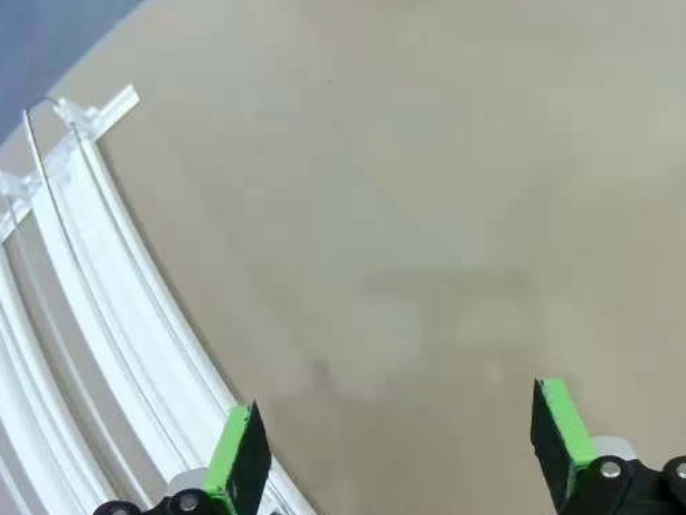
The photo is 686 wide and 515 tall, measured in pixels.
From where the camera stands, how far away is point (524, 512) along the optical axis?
21.5 cm

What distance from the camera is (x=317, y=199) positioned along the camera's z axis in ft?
0.852

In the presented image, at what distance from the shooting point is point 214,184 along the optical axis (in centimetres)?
27.4

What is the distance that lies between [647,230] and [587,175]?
1.71 inches

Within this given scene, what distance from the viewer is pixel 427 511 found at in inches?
8.88

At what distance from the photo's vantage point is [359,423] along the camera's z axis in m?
0.239

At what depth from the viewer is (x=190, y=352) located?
259 millimetres

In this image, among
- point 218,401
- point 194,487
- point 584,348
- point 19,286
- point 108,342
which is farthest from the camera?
point 19,286

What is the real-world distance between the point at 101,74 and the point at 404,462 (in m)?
0.319

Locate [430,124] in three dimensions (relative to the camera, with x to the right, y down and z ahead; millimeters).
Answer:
(46, -71, 252)

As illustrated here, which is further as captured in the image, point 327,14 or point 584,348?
point 327,14

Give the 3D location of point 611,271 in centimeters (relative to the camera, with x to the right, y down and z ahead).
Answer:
(13.4, 0.7, 22.2)

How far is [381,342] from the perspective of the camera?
0.795 ft

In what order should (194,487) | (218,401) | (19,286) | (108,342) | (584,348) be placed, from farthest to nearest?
1. (19,286)
2. (108,342)
3. (218,401)
4. (584,348)
5. (194,487)

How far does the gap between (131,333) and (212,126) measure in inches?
5.13

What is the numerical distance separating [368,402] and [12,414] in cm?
25.8

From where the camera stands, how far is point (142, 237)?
27.9cm

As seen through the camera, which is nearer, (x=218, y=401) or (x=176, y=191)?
(x=218, y=401)

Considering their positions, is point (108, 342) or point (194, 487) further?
point (108, 342)

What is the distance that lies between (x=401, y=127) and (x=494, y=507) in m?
0.205

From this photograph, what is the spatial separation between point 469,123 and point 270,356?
0.162m

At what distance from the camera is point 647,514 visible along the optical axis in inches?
2.99

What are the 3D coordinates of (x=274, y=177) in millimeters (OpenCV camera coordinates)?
(-38, -44, 267)
